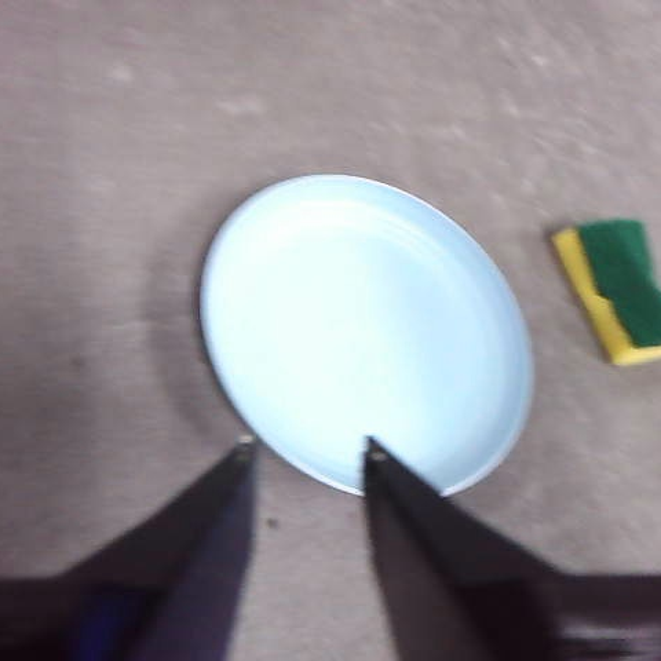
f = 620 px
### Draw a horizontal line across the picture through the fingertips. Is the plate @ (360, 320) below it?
No.

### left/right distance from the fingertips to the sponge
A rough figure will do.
0.22 metres to the right.

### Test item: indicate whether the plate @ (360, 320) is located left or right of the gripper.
Right.

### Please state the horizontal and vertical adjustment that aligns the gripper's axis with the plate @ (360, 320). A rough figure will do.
0.03 metres to the right, 0.05 metres down.

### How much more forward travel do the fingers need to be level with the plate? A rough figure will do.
0.24 metres.

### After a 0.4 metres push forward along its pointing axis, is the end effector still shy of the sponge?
No.

